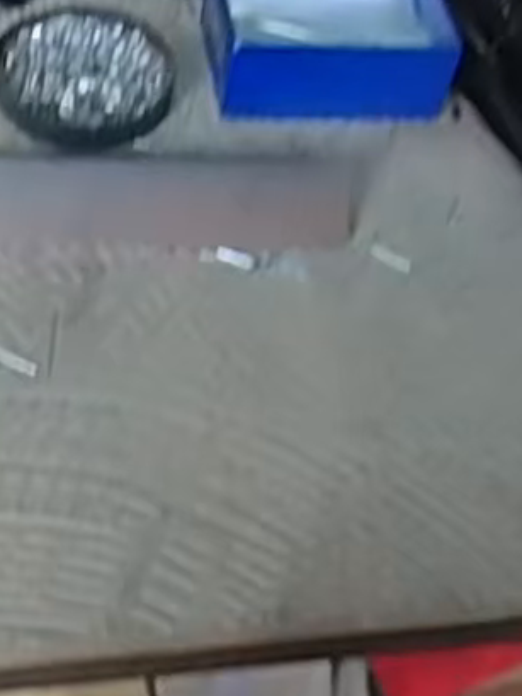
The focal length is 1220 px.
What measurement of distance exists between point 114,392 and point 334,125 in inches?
7.37

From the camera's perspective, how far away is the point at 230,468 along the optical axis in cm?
45.9

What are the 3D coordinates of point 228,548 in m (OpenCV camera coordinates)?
(-0.012, 0.068, 0.438)

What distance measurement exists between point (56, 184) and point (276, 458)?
0.151m

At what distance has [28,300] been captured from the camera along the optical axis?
48.7 centimetres

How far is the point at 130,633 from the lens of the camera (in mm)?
414

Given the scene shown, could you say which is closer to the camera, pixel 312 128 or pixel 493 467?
pixel 493 467

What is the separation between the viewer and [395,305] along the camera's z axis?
0.521 metres

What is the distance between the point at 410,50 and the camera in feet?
1.964

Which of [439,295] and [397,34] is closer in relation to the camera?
[439,295]

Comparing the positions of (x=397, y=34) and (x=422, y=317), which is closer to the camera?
(x=422, y=317)

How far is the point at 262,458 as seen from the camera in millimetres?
463

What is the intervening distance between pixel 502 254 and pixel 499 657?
1.537 ft

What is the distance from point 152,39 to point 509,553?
0.290 meters

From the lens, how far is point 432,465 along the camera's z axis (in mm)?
479

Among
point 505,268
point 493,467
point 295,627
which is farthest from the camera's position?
point 505,268

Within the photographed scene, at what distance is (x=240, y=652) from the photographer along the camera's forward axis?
427 millimetres

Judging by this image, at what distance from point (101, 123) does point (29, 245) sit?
0.264 ft

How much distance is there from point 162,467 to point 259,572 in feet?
0.169

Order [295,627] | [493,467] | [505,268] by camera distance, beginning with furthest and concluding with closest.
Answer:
1. [505,268]
2. [493,467]
3. [295,627]

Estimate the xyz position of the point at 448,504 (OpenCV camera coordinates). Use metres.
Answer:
(0.067, 0.055, 0.469)

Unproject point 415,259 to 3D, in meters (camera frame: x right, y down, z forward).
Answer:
(0.066, -0.039, 0.539)

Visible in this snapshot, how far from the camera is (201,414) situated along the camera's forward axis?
471 mm
